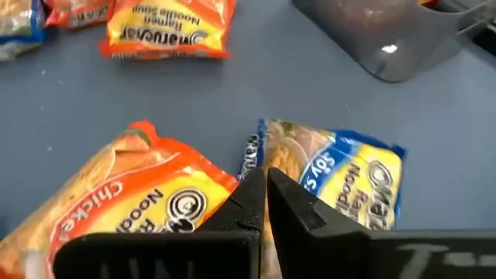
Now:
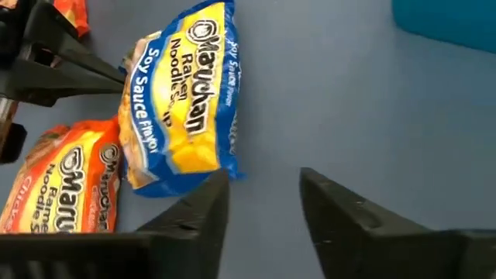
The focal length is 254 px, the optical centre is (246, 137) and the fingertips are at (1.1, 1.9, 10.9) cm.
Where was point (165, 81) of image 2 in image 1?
[330, 199]
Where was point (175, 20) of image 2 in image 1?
[344, 134]
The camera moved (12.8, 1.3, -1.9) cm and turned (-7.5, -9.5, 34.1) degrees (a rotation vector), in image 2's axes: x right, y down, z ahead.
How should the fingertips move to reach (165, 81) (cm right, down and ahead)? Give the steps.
In image 1: (330, 199)
Lens distortion: small
With the camera's turn undone = (330, 199) rotated by (7.5, 9.5, -34.1) degrees = (389, 96)
Shift in x = 389 - 165 = 224 px
Pixels from centre = 389 - 246 = 143 px
Depth = (focal length * move right - pixels from centre * move ahead) / shift = (254 * 12.8 - 143 * (-1.9)) / 224 = (3251.2 - (-271.7)) / 224 = 3522.9 / 224 = 15.7 cm
Right of the camera = (x - centre x) * depth / focal length = (165 - 246) * 15.7 / 254 = -5.0 cm
Down from the camera = (y - centre y) * depth / focal length = (81 - 137) * 15.7 / 254 = -3.5 cm
Offset = (right, down, depth) - fingertips = (-5.0, -3.5, 15.7) - (1.1, 1.9, 10.9) = (-6.1, -5.4, 4.8) cm
Between the fingers? no
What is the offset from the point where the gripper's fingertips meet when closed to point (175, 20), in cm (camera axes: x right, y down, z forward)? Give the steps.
In image 1: (344, 134)
Lens distortion: small
With the camera's turn undone = (344, 134) rotated by (7.5, 9.5, -34.1) degrees = (366, 27)
Shift in x = 366 - 175 = 191 px
Pixels from centre = 366 - 246 = 120 px
Depth = (focal length * move right - pixels from centre * move ahead) / shift = (254 * 12.8 - 120 * (-1.9)) / 191 = (3251.2 - (-228)) / 191 = 3479.2 / 191 = 18.2 cm
Right of the camera = (x - centre x) * depth / focal length = (175 - 246) * 18.2 / 254 = -5.1 cm
Down from the camera = (y - centre y) * depth / focal length = (20 - 137) * 18.2 / 254 = -8.4 cm
Offset = (right, down, depth) - fingertips = (-5.1, -8.4, 18.2) - (1.1, 1.9, 10.9) = (-6.2, -10.3, 7.3) cm
Between the fingers? no
